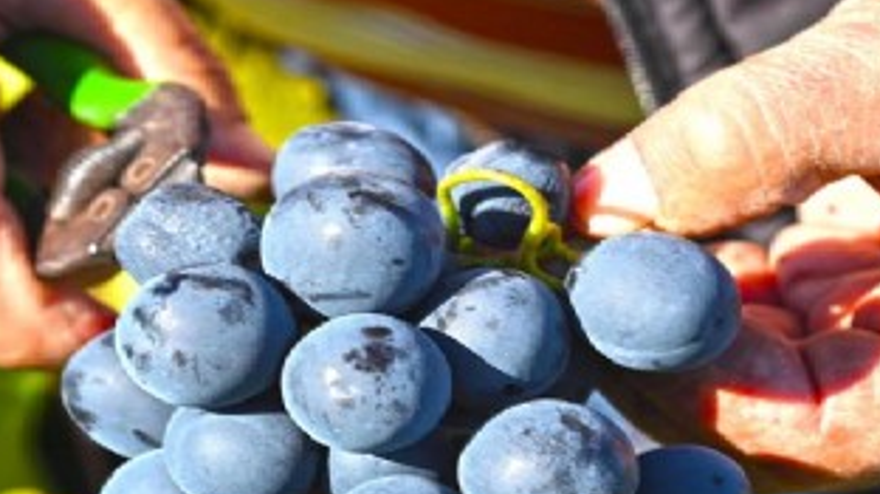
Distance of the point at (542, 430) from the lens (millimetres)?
About 445 mm from the camera.
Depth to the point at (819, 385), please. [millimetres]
497 mm, roughly.
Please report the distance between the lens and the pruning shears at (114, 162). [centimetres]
The pruning shears at (114, 162) sits about 51.9 cm away.
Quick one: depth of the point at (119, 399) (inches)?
The point at (119, 399) sits about 18.6 in away.
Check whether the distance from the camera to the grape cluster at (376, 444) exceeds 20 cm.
Yes.
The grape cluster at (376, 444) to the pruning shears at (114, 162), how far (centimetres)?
Approximately 9.7 cm.
